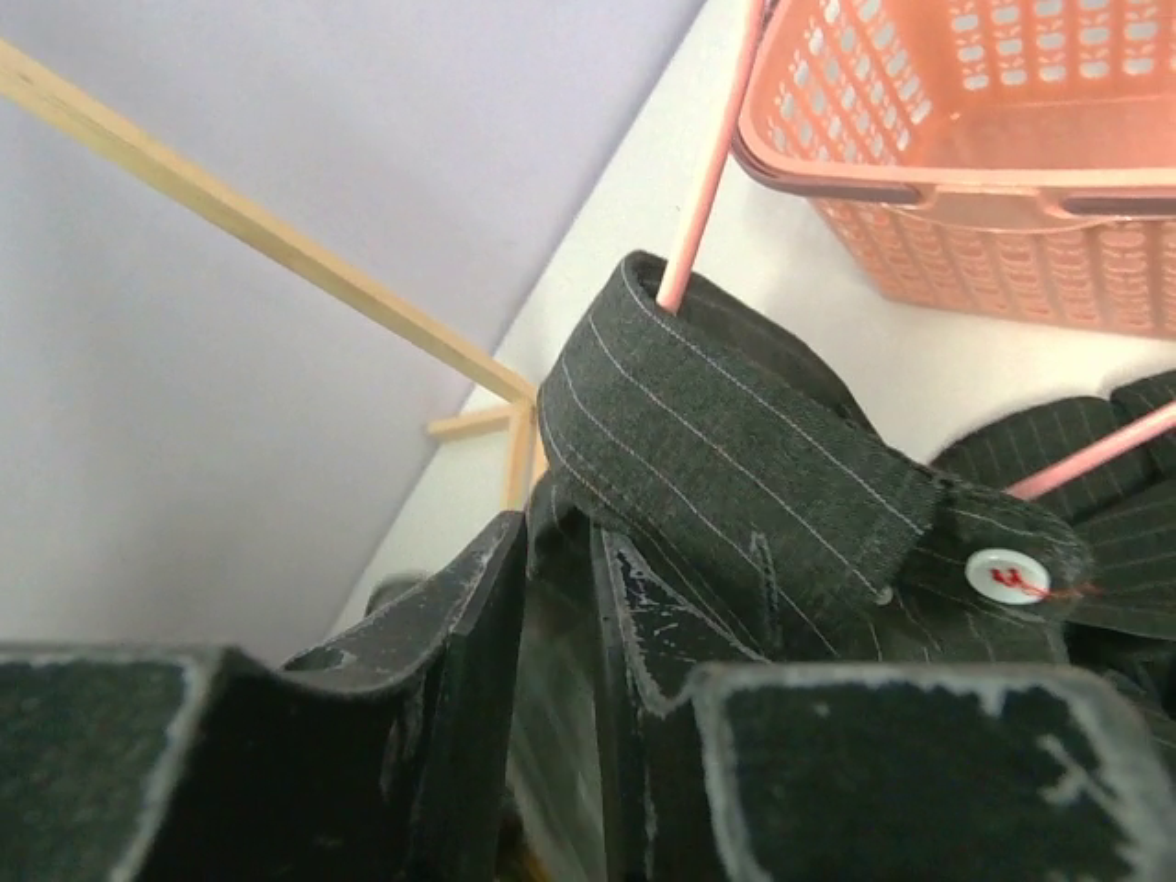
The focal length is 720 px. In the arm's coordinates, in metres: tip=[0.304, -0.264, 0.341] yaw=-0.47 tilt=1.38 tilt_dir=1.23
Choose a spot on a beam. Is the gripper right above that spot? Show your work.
Beam: at (30, 83)
Where the gripper would land: (592, 536)
Offset right in the image ≈ -0.250 m
Offset up in the image ≈ 0.243 m
Image right, in the arm's axes = (cos(yaw), sin(yaw)) = (cos(-0.47), sin(-0.47)) = (0.892, -0.453)
Image up, in the arm's axes = (-sin(yaw), cos(yaw)) = (0.453, 0.892)
Move = offset right × image right + offset up × image up = -0.250 × (0.892, -0.453) + 0.243 × (0.453, 0.892) = (-0.113, 0.330) m
Target = tip + move = (0.304, -0.264) + (-0.113, 0.330) = (0.191, 0.066) m
Length of the move = √((-0.113)² + 0.330²) = 0.349 m
Lined up (within 0.02 m)? 0.349 ≥ 0.02, so no
